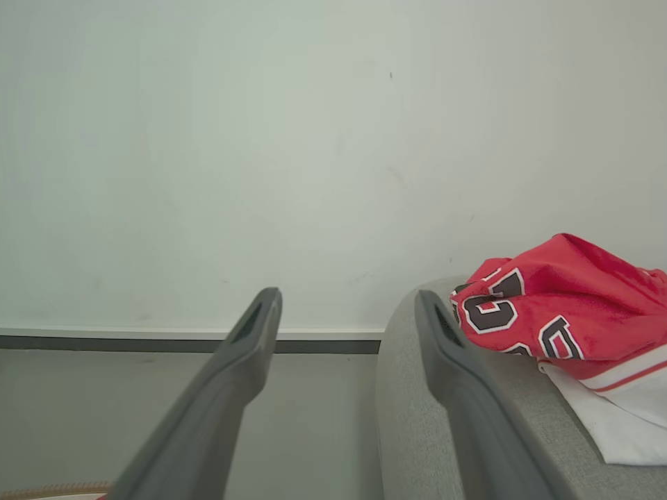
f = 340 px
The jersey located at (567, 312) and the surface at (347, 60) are 505 millimetres apart.
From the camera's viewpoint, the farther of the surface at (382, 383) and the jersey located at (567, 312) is the surface at (382, 383).
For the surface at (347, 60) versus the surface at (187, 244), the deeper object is the surface at (187, 244).
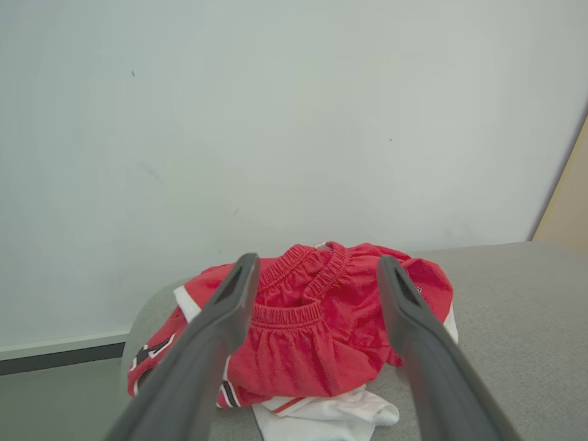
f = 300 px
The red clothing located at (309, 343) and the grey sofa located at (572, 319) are 384 millimetres apart.
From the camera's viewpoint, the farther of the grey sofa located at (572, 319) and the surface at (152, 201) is the surface at (152, 201).
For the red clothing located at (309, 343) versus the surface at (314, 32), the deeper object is the surface at (314, 32).
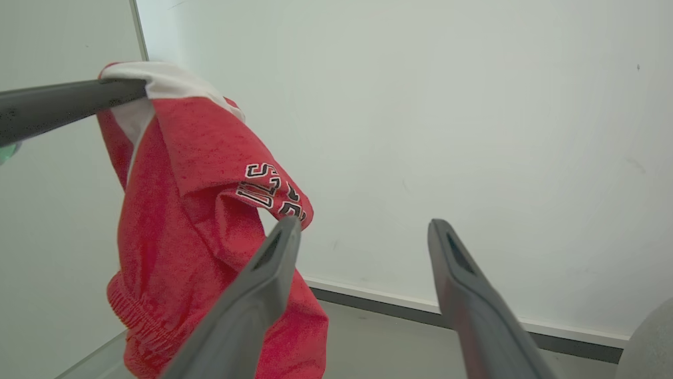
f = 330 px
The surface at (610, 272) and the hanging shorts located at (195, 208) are 732 millimetres apart.
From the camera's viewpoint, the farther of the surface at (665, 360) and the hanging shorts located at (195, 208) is the surface at (665, 360).
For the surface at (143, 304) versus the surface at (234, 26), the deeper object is the surface at (234, 26).
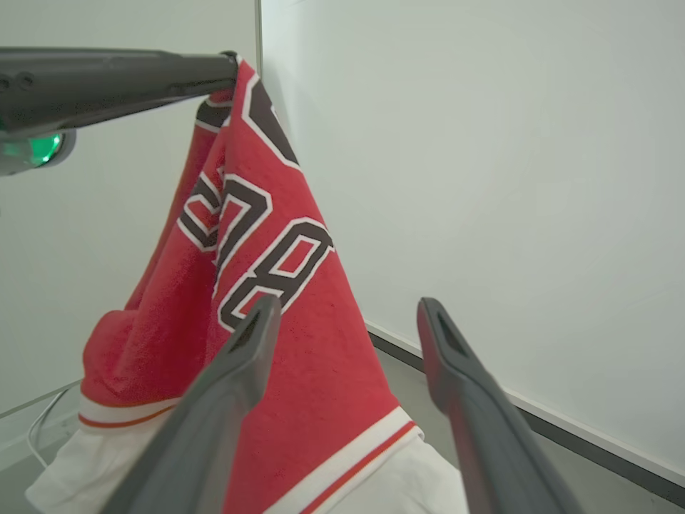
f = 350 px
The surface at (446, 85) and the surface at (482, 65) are 76 millimetres apart.
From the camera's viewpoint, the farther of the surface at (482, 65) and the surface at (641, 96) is the surface at (482, 65).
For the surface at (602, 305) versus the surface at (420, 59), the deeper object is the surface at (420, 59).
